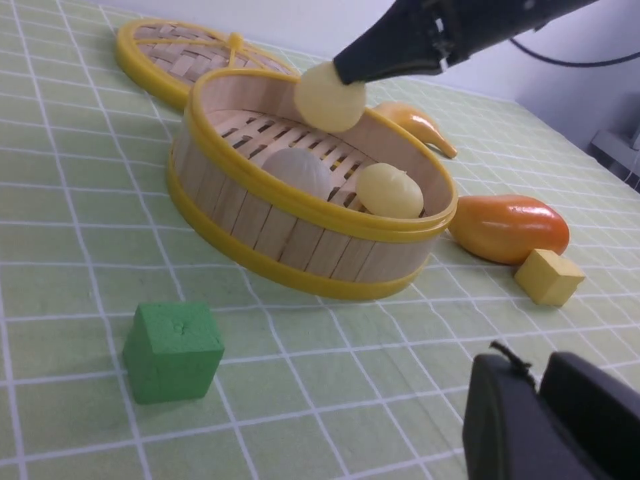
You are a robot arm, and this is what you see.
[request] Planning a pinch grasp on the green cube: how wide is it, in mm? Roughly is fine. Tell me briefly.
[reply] Looks like 51 mm.
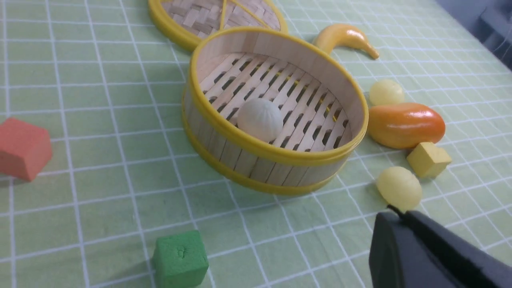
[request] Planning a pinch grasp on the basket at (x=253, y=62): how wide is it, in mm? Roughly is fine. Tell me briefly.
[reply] Looks like 196 mm.
